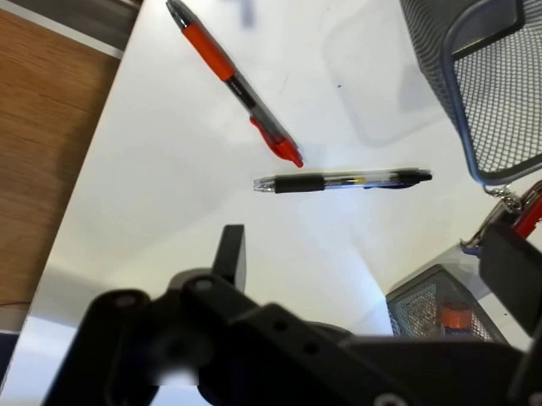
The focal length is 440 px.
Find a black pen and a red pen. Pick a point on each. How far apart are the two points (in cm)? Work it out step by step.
Black pen: at (344, 181), depth: about 34.5 cm
Red pen: at (236, 85), depth: about 28.3 cm
Difference in the image plane: about 9.9 cm
Depth difference = 34.5 - 28.3 = 6.2 cm
Straight-line distance = sqrt(difference in the image plane^2 + depth difference^2) = sqrt(9.9^2 + 6.2^2) = 11.7 cm
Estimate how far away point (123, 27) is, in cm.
59.2
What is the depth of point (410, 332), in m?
0.43
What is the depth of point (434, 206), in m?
0.39
